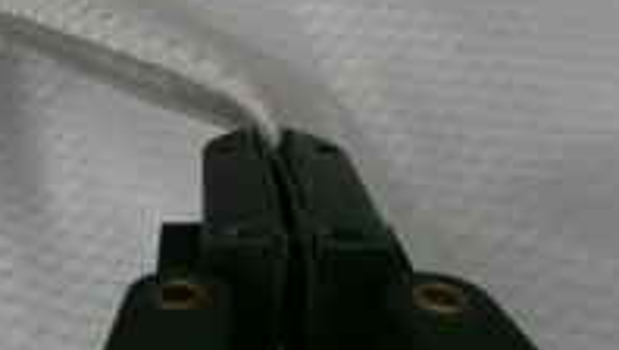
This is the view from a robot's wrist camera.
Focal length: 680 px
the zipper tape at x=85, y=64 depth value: 0.174 m
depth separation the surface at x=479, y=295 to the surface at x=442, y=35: 0.125 m
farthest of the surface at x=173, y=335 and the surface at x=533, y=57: the surface at x=533, y=57
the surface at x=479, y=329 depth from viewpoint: 0.070 m
